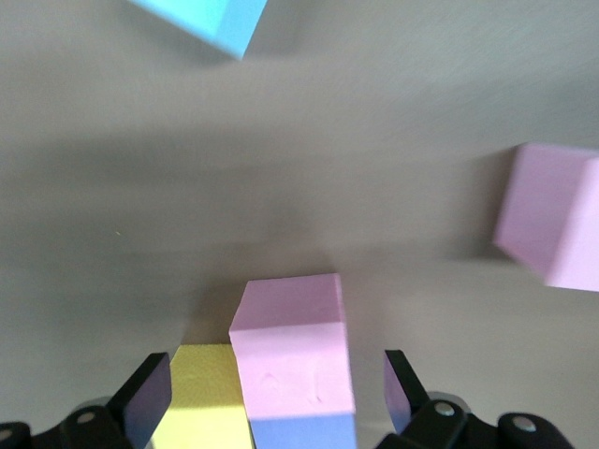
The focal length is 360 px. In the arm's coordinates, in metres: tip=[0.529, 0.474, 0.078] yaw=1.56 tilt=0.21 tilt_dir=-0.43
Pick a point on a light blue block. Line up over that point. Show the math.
Light blue block: pixel (333, 430)
Spot straight below the gripper: (285, 318)
Offset right in the image ≈ 0.027 m
Offset up in the image ≈ -0.071 m
Image right, in the arm's axes = (cos(yaw), sin(yaw)) = (cos(1.56), sin(1.56)) = (0.011, 1.000)
Image up, in the arm's axes = (-sin(yaw), cos(yaw)) = (-1.000, 0.011)
Move = offset right × image right + offset up × image up = 0.027 × (0.011, 1.000) + (-0.071) × (-1.000, 0.011) = (0.071, 0.026) m
Goal = tip + move = (0.529, 0.474) + (0.071, 0.026) = (0.600, 0.500) m
Length of the move = √(0.071² + 0.026²) = 0.076 m
Lined up before the move (within 0.02 m)? 0.076 ≥ 0.02, so no
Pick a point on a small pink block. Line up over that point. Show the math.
Small pink block: pixel (547, 228)
Spot straight below the gripper: (285, 318)
Offset right in the image ≈ 0.131 m
Offset up in the image ≈ 0.049 m
Image right, in the arm's axes = (cos(yaw), sin(yaw)) = (cos(1.56), sin(1.56)) = (0.011, 1.000)
Image up, in the arm's axes = (-sin(yaw), cos(yaw)) = (-1.000, 0.011)
Move = offset right × image right + offset up × image up = 0.131 × (0.011, 1.000) + 0.049 × (-1.000, 0.011) = (-0.048, 0.132) m
Goal = tip + move = (0.529, 0.474) + (-0.048, 0.132) = (0.481, 0.606) m
Length of the move = √((-0.048)² + 0.132²) = 0.140 m
Lined up before the move (within 0.02 m)? 0.140 ≥ 0.02, so no
